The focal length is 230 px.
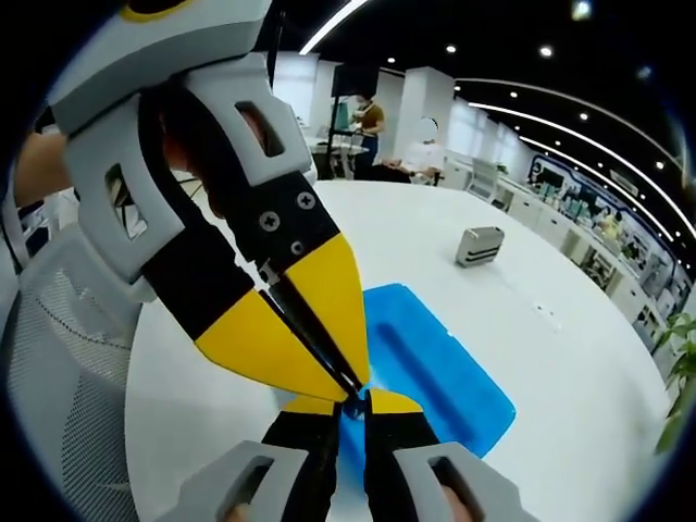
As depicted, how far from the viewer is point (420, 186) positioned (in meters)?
0.87

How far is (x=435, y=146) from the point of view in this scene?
6.246ft

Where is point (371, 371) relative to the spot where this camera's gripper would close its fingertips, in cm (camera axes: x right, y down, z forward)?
(1.5, 2.5, 7.4)

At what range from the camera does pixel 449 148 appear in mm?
3900

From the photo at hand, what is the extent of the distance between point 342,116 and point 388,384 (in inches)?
78.14

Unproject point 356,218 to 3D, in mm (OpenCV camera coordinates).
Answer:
(11, -127, 484)

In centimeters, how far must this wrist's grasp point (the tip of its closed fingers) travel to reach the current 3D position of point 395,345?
10.9

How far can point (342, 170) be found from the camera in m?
2.17

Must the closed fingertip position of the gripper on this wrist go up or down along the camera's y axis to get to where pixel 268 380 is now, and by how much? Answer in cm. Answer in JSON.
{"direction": "up", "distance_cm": 3.6}

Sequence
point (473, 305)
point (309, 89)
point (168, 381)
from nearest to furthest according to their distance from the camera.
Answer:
point (168, 381), point (473, 305), point (309, 89)

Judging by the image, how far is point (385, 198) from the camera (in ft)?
2.10

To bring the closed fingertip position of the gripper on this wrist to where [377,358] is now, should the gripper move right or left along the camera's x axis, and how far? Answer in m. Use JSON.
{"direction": "right", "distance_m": 0.022}

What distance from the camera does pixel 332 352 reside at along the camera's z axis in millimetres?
66

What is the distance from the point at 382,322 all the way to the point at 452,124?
5.05 metres

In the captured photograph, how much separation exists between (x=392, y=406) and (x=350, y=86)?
81.27 inches

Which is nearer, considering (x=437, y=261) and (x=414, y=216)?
(x=437, y=261)

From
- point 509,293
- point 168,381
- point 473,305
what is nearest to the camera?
point 168,381

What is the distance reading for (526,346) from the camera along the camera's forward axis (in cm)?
24.1

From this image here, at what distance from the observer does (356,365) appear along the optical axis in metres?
0.07

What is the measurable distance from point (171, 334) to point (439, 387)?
0.28m

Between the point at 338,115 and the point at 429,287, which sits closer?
the point at 429,287

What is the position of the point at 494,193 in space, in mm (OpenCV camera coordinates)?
(1626, -954, 2120)

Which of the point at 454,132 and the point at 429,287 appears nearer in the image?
the point at 429,287

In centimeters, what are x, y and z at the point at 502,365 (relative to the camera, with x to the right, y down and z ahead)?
(18.0, 10.6, 21.5)

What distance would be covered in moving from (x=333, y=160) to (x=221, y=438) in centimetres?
233.8

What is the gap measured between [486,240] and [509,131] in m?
6.10

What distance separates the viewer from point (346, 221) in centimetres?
46.2
